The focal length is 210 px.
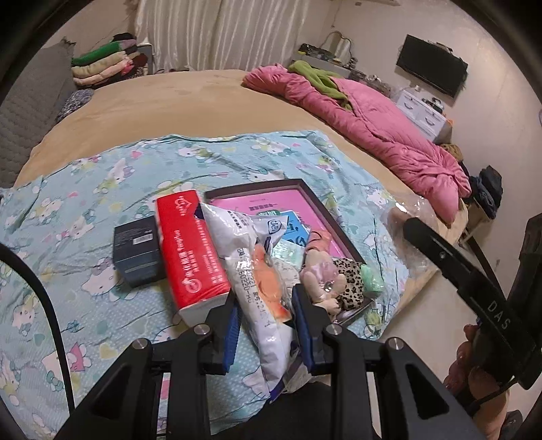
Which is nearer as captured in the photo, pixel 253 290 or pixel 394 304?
pixel 253 290

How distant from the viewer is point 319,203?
428 mm

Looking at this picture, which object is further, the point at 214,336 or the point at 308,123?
the point at 308,123

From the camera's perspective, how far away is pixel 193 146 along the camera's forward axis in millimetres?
506

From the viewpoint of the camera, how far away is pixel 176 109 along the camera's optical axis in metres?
0.658

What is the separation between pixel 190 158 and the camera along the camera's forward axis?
483 mm

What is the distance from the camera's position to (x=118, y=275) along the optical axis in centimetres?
27.7

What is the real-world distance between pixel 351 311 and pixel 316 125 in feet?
2.545

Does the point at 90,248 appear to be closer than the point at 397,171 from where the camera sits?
Yes

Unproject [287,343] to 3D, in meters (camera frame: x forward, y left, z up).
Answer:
(0.091, -0.009, -0.051)

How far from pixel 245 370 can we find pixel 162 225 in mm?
224

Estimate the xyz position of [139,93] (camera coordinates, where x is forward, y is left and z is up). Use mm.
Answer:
(757, 698, 769)

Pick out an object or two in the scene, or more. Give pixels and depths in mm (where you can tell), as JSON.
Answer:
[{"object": "pink plush", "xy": [320, 276], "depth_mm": 265}, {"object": "pink quilt", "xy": [376, 135], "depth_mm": 693}, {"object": "blue cartoon-print sheet", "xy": [85, 210]}, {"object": "red box", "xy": [190, 250], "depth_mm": 239}, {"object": "tan bed", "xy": [190, 98], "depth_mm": 753}, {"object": "tray", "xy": [342, 234], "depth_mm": 389}]

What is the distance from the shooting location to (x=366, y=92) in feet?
2.856

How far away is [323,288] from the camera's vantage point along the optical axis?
0.266 metres

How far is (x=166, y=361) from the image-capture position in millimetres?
63

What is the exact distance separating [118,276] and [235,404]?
27.0 centimetres

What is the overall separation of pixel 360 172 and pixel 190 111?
0.658 m
